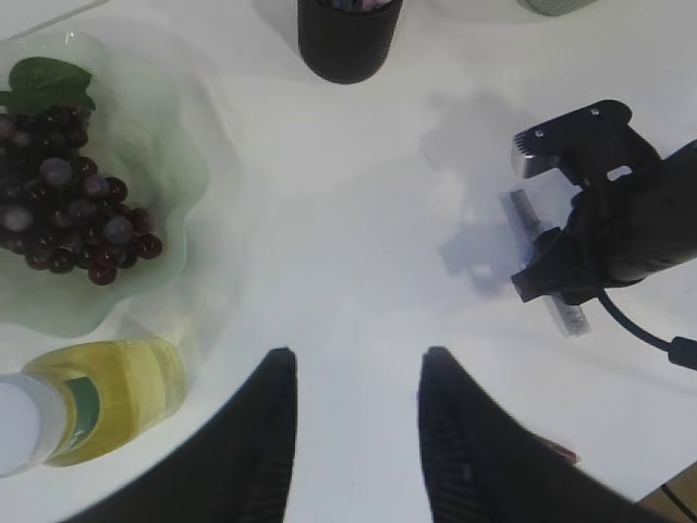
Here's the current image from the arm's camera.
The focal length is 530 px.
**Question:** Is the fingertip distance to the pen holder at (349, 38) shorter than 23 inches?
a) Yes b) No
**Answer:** a)

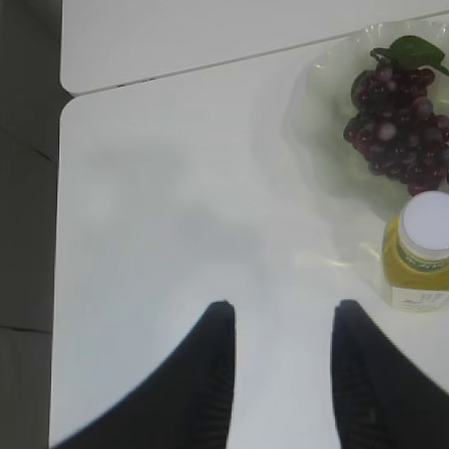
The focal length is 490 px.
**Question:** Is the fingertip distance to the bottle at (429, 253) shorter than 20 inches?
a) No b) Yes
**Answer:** b)

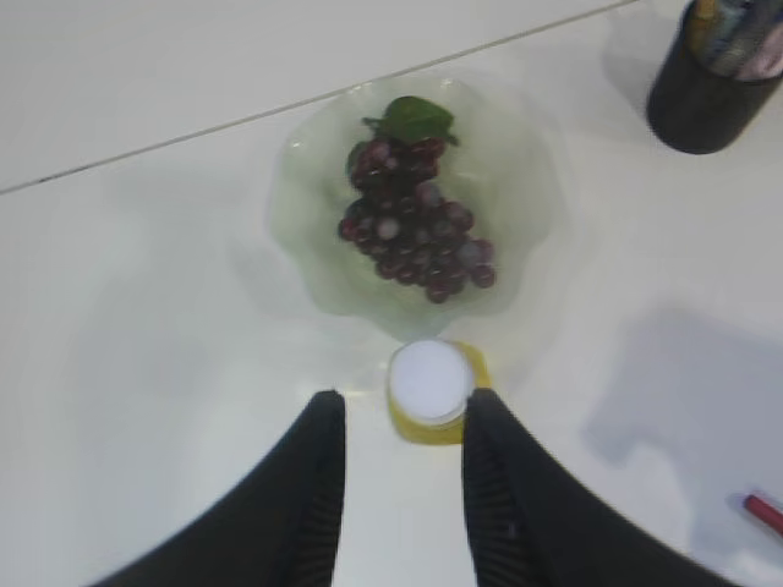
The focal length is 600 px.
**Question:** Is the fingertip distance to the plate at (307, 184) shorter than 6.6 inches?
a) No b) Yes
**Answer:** a)

